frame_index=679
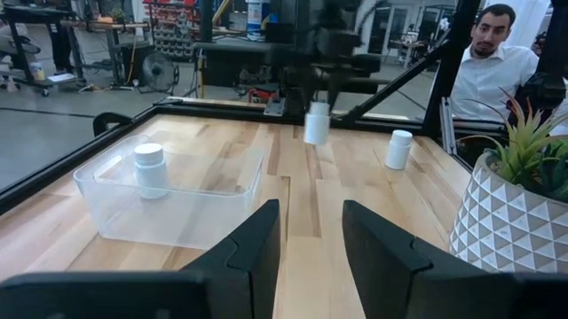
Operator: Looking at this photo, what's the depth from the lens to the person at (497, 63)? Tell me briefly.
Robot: Depth: 1.28 metres.
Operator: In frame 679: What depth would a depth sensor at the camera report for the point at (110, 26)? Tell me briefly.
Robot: Somewhere near 2.83 metres.
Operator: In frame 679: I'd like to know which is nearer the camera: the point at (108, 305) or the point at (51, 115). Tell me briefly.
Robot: The point at (108, 305), by the look of it.
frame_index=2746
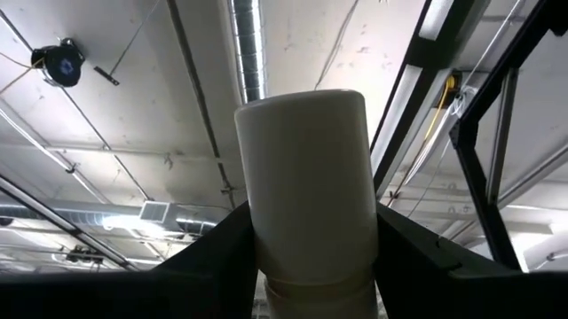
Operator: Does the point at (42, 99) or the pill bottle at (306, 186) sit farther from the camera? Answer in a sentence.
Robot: The point at (42, 99) is further away.
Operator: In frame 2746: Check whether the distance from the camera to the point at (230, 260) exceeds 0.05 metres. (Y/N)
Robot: Y
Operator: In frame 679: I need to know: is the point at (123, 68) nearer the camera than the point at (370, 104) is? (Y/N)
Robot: N
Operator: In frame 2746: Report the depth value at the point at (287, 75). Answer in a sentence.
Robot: It's about 2.03 metres away.
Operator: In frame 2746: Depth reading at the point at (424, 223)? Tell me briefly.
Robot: 3.24 metres from the camera.
